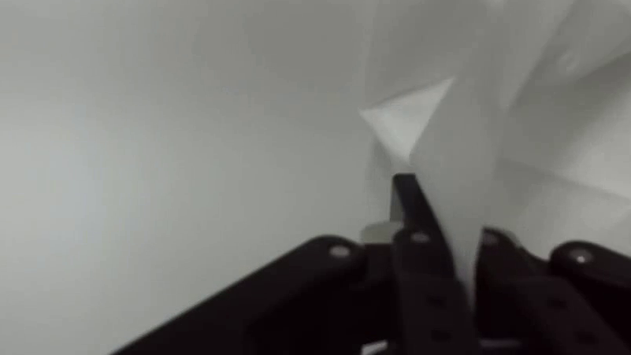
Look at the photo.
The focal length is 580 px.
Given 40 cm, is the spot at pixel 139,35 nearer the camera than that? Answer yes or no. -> Yes.
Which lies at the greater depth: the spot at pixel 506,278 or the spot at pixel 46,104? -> That would be the spot at pixel 46,104.
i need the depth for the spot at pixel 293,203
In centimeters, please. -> 21.8 cm.
